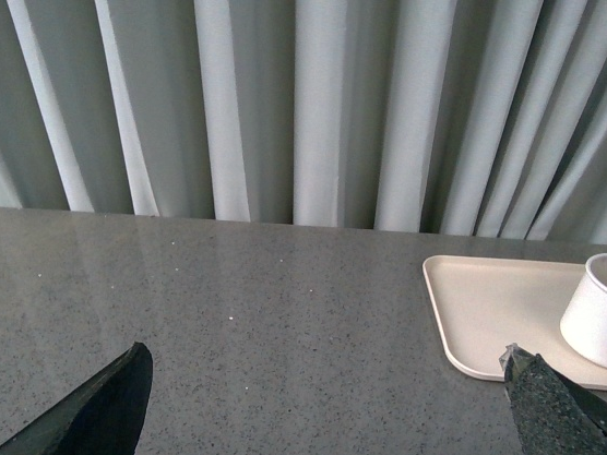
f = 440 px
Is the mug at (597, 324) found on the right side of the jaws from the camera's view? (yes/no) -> Yes.
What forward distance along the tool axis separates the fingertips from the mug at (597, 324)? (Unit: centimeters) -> 23.9 cm.
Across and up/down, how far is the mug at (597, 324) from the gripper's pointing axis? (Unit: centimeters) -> 27.8 cm right and 17.3 cm down.
